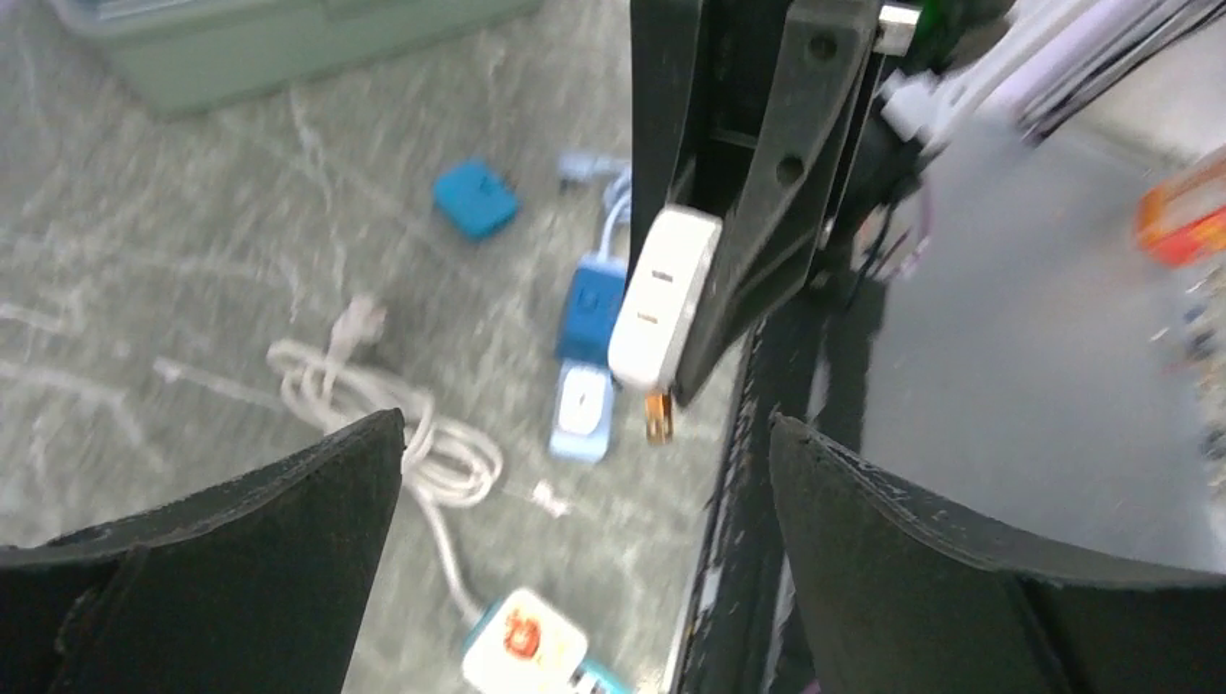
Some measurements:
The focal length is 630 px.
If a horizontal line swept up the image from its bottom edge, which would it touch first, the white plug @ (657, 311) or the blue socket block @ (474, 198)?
The white plug.
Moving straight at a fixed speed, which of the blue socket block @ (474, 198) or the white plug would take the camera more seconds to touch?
The blue socket block.
